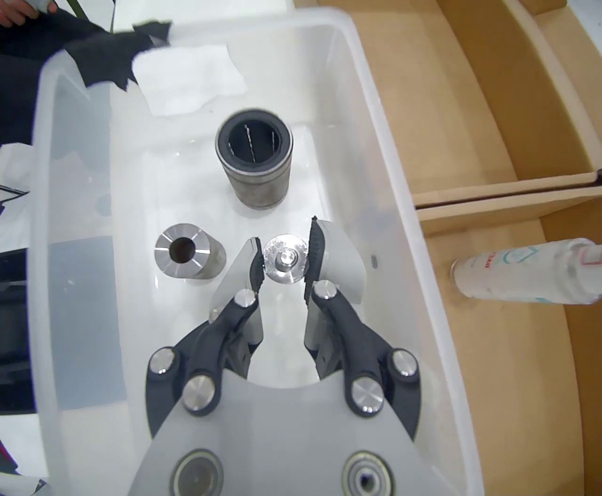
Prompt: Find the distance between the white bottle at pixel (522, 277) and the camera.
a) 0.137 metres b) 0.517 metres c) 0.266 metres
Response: a) 0.137 metres

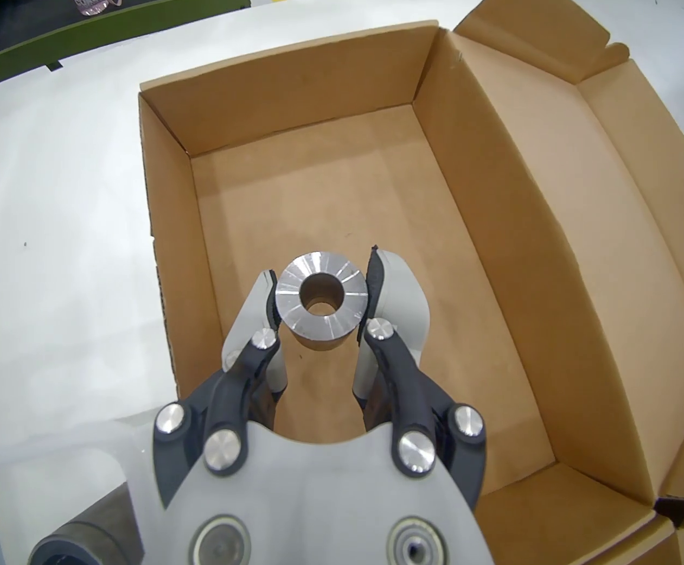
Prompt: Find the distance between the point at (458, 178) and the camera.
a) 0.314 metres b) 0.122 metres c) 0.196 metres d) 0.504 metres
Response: c) 0.196 metres

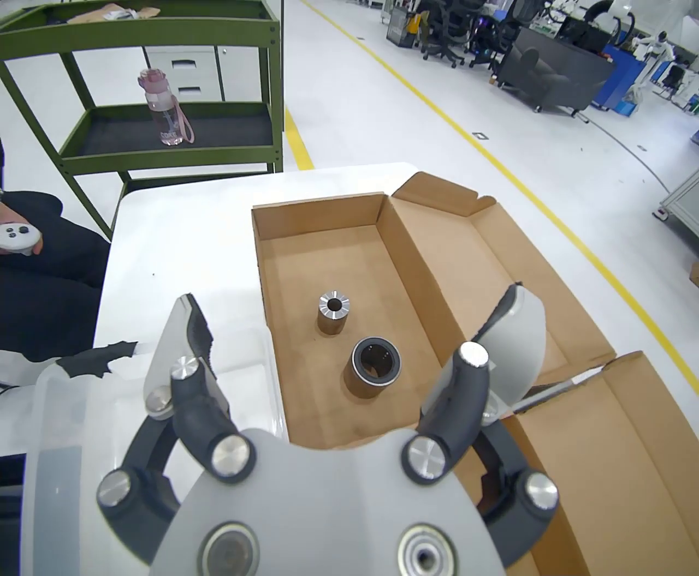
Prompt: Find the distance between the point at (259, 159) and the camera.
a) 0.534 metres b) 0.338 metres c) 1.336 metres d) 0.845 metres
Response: d) 0.845 metres

